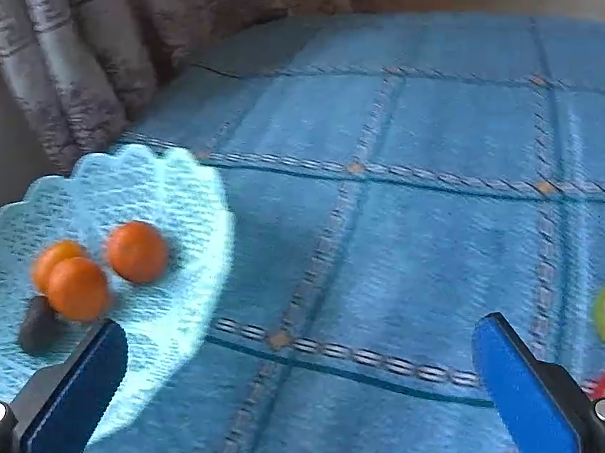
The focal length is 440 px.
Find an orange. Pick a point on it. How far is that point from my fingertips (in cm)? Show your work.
Where the fingertips would meet: pixel (304, 318), depth ≈ 12.9 cm
Orange: pixel (135, 248), depth ≈ 24.4 cm
Ahead = object depth - fingertip depth = 24.4 - 12.9 = 11.5 cm
Right of the fingertips ≈ -9.8 cm
Down from the fingertips ≈ -0.6 cm
Distance = √(ahead² + right² + down²) = √(11.5² + (-9.8)² + (-0.6)²) = 15.1 cm
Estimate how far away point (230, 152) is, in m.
0.339
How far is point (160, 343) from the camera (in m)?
0.225
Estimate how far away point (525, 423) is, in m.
0.074
